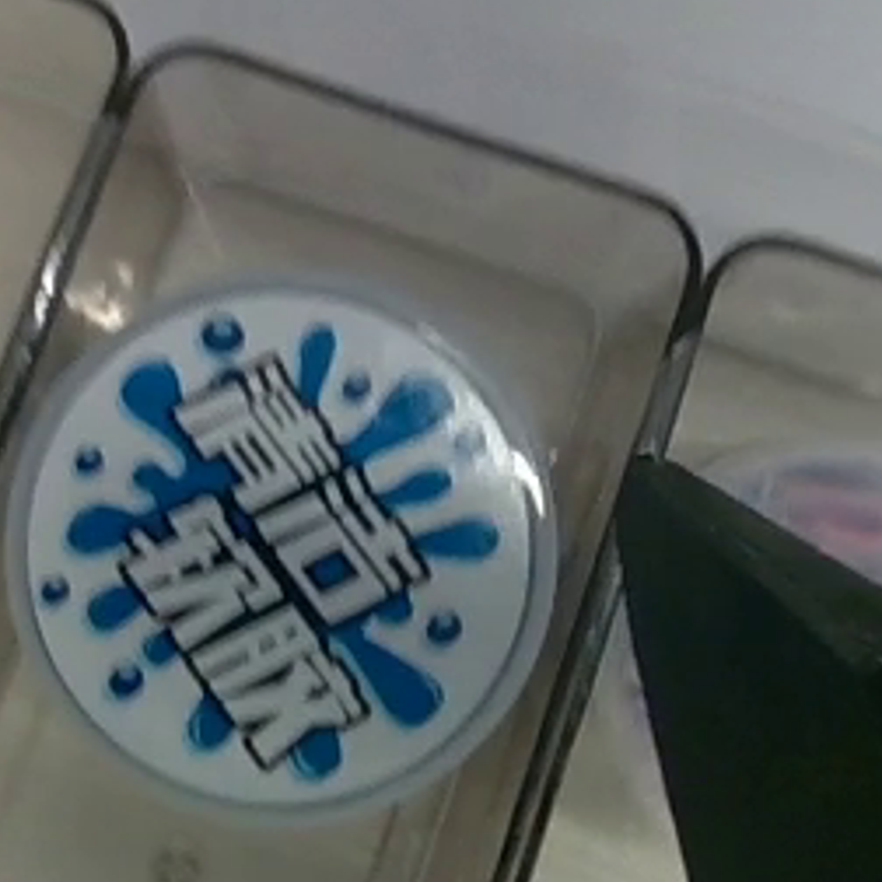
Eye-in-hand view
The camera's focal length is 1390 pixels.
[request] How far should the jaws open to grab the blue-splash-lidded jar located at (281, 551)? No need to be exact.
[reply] 6 cm.
